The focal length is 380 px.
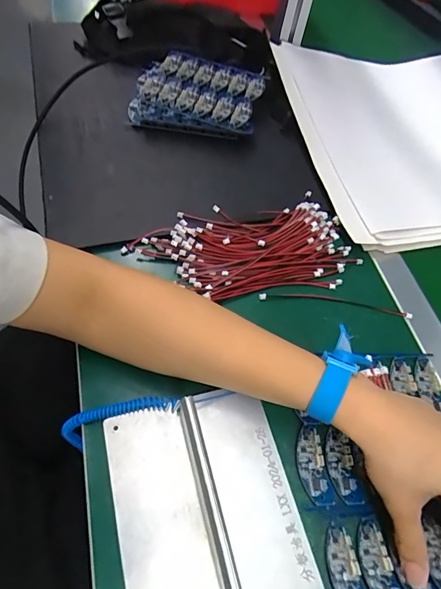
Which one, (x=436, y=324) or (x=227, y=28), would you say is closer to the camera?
(x=436, y=324)

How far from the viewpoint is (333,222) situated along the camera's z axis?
47.6 cm

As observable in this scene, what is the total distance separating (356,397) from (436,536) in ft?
0.503

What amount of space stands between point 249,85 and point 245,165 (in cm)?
14.3

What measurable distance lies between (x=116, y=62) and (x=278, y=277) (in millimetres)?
470

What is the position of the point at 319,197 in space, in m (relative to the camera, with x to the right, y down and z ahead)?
(0.131, -0.128, 0.504)

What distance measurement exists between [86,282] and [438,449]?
30.3 cm

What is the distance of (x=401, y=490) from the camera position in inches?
10.67

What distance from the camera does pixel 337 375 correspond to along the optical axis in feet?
0.937

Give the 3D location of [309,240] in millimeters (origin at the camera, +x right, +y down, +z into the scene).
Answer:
(107, -65, 458)

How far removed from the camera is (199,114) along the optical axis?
0.533 metres

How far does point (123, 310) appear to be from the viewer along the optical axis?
33.2 centimetres

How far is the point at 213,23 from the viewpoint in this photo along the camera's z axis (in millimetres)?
613

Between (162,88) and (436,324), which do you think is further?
(162,88)

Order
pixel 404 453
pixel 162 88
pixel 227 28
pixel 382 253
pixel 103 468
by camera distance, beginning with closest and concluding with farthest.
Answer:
1. pixel 404 453
2. pixel 103 468
3. pixel 382 253
4. pixel 162 88
5. pixel 227 28

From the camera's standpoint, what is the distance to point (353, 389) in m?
0.278

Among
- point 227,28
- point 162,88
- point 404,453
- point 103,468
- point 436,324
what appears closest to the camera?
point 404,453

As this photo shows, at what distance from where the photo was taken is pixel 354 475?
332mm

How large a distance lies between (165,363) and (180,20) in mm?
578

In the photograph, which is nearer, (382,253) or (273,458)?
(273,458)

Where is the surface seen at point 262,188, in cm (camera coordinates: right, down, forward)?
(5.7, -14.4, 51.7)

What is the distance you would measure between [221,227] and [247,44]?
0.355 m

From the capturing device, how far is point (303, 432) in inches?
13.64
